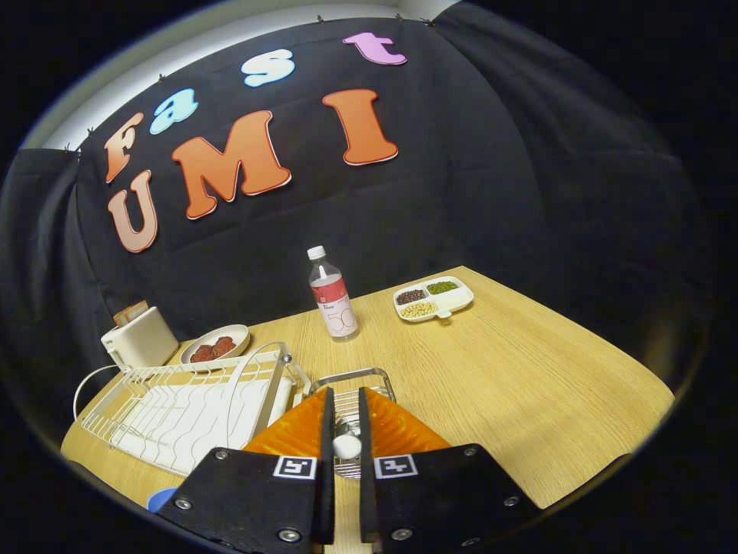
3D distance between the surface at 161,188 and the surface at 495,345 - 38 inches
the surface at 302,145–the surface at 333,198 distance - 8 inches
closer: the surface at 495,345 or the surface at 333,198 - the surface at 495,345
